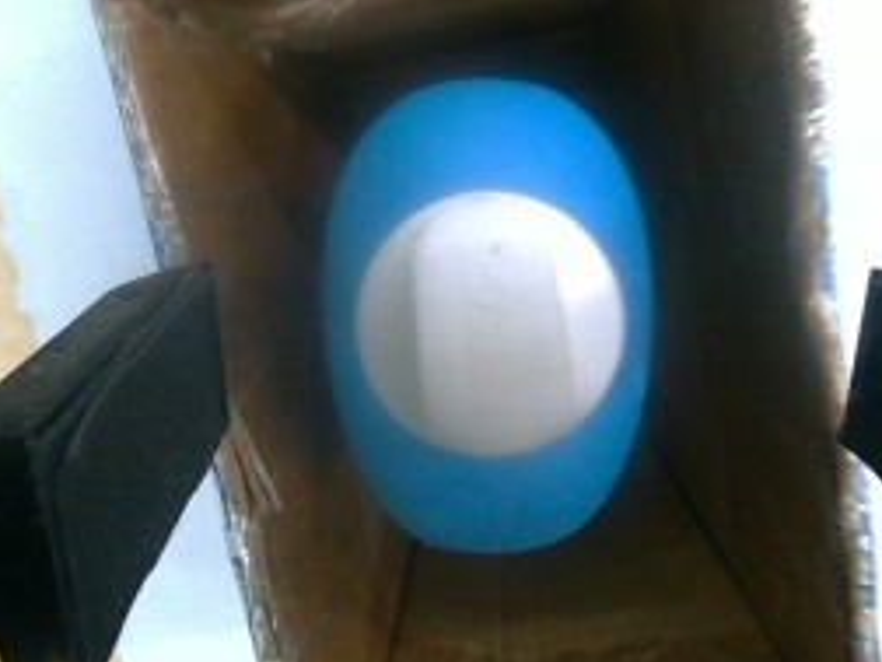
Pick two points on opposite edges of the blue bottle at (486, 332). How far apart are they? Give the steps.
True size ~ 7.8 cm
Edge pixels: (486, 82), (486, 551)
Apparent size = 551 - 82 = 469 px
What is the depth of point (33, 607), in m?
0.063
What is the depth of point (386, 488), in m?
0.128
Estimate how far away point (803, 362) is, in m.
0.123
